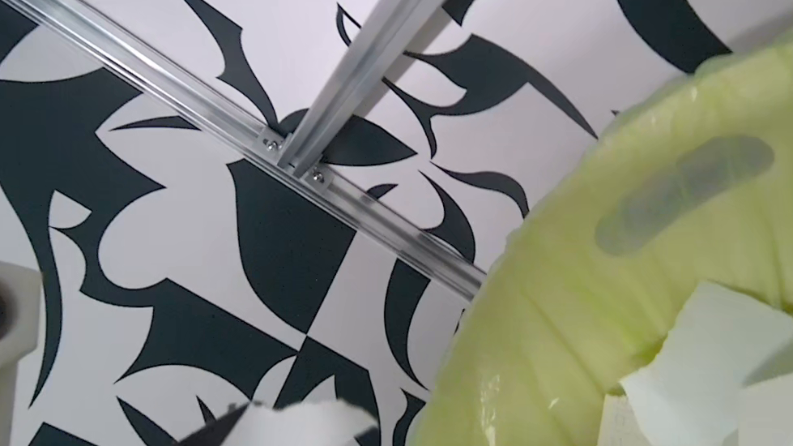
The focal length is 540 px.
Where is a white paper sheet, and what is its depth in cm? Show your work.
Pixel: (738, 341)
Edges: (642, 428), (771, 307)
Size in pixels = sqrt((771 - 642)**2 + (428 - 307)**2) = 177 px
Actual size ~ 8.1 cm
Distance = focal length * actual size / size in pixels = 540 * 8.1 / 177 = 24.7 cm
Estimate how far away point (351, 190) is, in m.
0.624
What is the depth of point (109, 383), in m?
0.500
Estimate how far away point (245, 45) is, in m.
0.486
